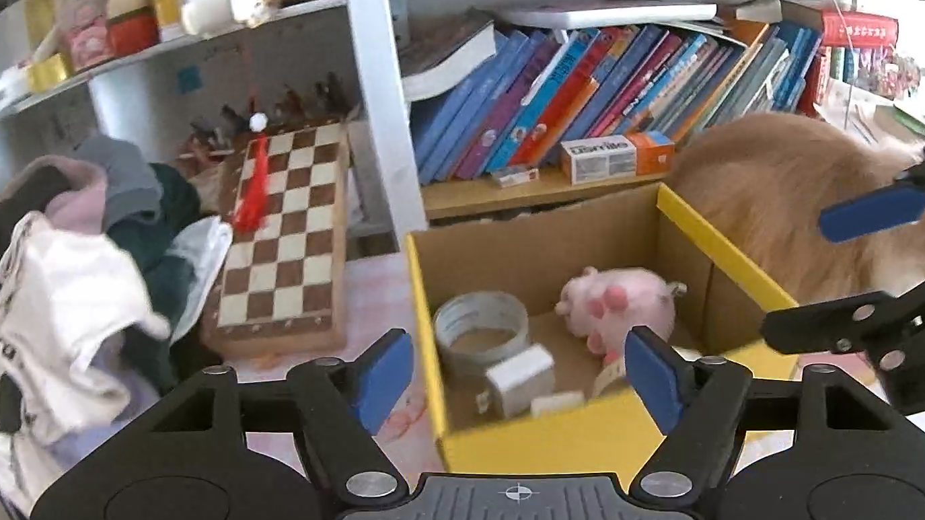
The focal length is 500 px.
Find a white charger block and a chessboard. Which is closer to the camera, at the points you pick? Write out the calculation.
White charger block: pixel (520, 378), depth ≈ 35.8 cm
Chessboard: pixel (284, 243), depth ≈ 46.8 cm
Compare the depths: 35.8 < 46.8
Closer to the camera: white charger block
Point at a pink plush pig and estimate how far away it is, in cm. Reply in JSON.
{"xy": [617, 307], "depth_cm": 37.6}
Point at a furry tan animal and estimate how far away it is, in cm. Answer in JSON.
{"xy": [809, 190], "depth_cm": 41.8}
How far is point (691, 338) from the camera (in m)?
0.42
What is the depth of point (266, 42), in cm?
70.6
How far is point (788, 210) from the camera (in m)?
0.42
